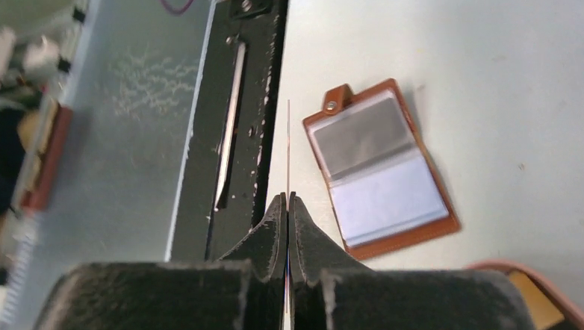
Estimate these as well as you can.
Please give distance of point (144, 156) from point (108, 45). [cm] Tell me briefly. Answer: Measured in 3D, the distance from point (144, 156) to point (108, 45) is 29.6 centimetres.
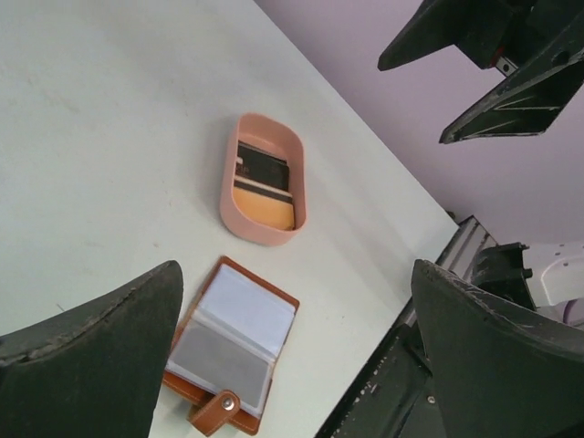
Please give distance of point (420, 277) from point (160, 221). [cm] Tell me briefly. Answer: Measured in 3D, the distance from point (420, 277) to point (160, 221) is 33.9 centimetres.
